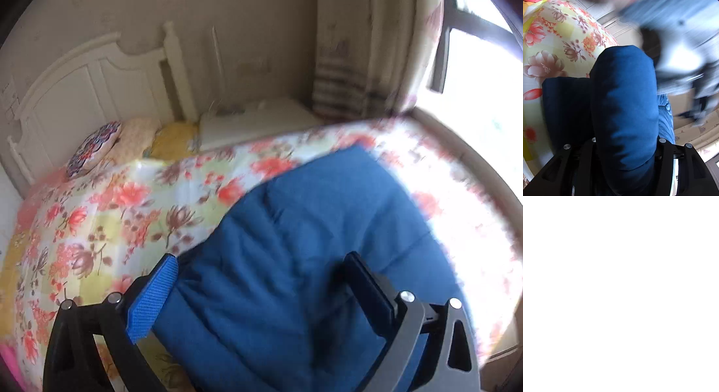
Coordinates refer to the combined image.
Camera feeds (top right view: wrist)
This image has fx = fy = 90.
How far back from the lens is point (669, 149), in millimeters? 64 mm.
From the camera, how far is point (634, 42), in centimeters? 128.2 cm.
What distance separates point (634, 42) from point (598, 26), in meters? 1.200 m.
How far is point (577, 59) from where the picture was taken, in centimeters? 19.0 cm.
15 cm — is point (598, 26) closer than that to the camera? No.
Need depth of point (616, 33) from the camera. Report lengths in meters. 1.376 m.
